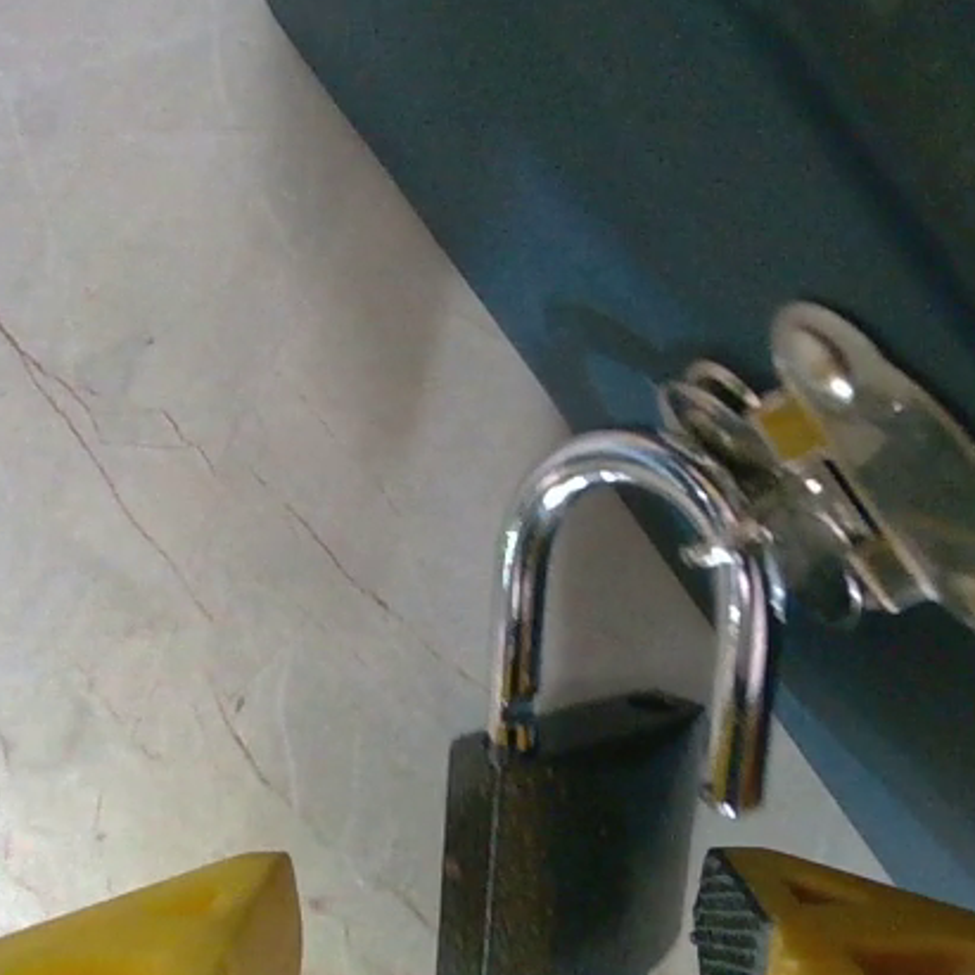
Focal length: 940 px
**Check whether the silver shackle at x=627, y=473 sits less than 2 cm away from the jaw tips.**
no

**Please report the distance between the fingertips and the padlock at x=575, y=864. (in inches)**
0.4

